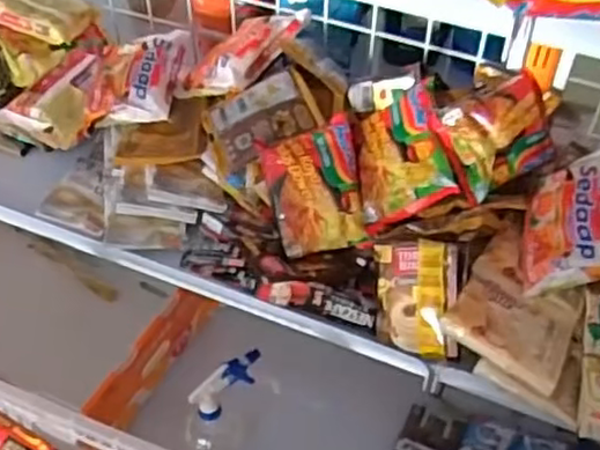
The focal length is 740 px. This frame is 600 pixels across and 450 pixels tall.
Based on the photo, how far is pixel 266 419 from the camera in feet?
3.634

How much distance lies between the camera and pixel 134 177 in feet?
2.688

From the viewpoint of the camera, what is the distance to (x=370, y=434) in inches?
43.17

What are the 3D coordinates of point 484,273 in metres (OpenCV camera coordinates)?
(0.184, 0.048, 0.736)

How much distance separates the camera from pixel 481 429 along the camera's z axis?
106.6 cm

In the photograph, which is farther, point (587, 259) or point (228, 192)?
point (228, 192)

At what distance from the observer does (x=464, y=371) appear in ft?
2.333

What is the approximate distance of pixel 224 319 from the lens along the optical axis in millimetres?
1140

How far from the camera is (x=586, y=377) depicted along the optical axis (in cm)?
66.7

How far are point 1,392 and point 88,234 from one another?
22.0 centimetres

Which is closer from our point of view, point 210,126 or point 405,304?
point 405,304

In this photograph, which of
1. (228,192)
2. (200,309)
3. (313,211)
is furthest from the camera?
(200,309)

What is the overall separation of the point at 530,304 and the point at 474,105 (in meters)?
0.204

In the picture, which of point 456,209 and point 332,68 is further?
point 332,68

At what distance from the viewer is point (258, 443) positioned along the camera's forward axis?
1.104m

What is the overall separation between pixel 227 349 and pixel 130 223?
35.5 cm

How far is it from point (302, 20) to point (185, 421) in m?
0.578

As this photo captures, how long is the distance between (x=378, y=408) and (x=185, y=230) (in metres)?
0.445

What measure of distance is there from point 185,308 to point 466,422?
0.450 m

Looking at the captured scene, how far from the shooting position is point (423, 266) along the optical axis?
71.3 centimetres

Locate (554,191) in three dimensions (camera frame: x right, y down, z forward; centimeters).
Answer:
(25.4, -3.3, 74.3)

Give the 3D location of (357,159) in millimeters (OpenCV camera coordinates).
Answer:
(61, -69, 780)

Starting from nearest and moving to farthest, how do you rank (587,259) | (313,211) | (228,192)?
(587,259)
(313,211)
(228,192)
